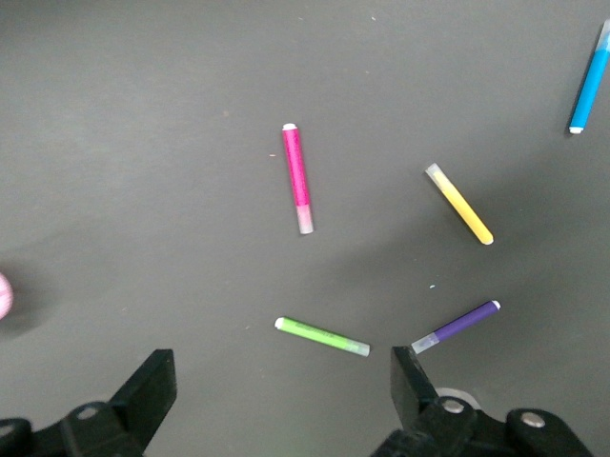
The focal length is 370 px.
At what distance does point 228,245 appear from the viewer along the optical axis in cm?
46.6

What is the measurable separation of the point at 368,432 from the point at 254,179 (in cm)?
40.1

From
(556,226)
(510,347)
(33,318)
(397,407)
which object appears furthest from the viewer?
(510,347)

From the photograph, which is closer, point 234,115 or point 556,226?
point 234,115

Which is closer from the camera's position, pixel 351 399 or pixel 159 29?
pixel 159 29

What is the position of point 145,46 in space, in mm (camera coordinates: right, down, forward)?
(-182, -209, 411)

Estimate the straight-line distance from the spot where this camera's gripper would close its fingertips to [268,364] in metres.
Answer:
0.36

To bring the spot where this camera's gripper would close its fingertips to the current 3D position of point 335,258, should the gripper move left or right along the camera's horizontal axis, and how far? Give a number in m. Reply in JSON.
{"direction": "right", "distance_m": 0.047}

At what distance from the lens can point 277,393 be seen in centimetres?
51.5

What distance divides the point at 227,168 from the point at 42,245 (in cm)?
24.5

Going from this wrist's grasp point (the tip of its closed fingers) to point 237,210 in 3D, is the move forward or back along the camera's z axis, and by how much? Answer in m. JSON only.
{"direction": "forward", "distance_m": 0.294}

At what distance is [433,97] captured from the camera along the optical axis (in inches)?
17.65

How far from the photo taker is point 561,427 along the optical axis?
9.4cm

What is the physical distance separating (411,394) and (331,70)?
39.6 centimetres

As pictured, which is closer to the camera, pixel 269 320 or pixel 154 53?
pixel 154 53

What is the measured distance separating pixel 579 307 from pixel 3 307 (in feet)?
2.51

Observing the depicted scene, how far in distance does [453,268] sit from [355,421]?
0.26 m

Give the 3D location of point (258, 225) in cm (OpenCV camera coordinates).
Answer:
(-6.2, -0.9, 46.4)

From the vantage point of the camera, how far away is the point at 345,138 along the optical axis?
450 mm

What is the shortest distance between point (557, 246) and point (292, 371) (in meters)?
0.40

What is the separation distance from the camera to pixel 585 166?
0.48 m

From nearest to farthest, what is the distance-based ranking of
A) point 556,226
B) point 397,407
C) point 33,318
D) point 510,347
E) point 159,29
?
1. point 397,407
2. point 159,29
3. point 33,318
4. point 556,226
5. point 510,347

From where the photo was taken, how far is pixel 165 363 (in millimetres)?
141

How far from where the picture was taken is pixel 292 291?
48.6 centimetres

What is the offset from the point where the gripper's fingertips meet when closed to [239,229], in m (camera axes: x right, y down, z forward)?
(-0.075, -0.066, 0.299)

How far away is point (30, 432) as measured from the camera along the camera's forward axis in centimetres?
10.3

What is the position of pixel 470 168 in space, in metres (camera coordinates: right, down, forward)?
(0.208, -0.081, 0.470)
